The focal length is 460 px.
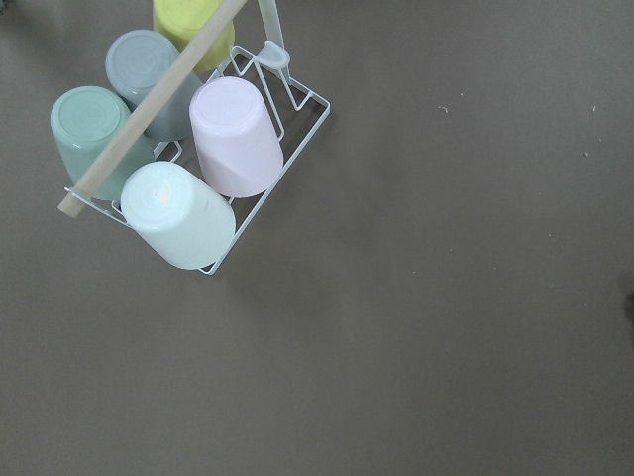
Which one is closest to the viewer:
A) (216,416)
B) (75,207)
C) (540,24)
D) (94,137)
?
(75,207)

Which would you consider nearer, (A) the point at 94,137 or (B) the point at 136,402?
(A) the point at 94,137

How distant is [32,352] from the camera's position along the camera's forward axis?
47.4 centimetres

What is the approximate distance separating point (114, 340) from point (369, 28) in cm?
44.3

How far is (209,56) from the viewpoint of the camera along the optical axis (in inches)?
16.42

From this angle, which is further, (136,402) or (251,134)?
(136,402)

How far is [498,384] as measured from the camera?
0.459 m

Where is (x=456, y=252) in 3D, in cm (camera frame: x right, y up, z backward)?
(14.5, -1.2, -48.3)

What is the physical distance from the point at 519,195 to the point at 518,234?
0.139 feet

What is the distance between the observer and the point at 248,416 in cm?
45.9

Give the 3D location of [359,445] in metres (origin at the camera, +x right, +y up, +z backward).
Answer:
(0.041, -0.201, -0.452)

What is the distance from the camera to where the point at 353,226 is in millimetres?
491

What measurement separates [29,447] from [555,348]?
537 millimetres

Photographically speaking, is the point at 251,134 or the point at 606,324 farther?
the point at 606,324

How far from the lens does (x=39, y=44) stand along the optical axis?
0.536 meters

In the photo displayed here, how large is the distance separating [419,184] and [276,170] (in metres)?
0.167

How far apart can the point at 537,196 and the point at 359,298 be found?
220 mm

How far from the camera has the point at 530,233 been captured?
485mm

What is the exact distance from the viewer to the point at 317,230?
49.1cm

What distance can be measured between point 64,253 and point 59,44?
24.9 cm

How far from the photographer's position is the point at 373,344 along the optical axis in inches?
18.45

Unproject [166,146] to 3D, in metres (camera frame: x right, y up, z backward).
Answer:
(-0.166, 0.104, -0.509)

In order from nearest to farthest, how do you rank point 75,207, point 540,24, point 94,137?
point 75,207 < point 94,137 < point 540,24
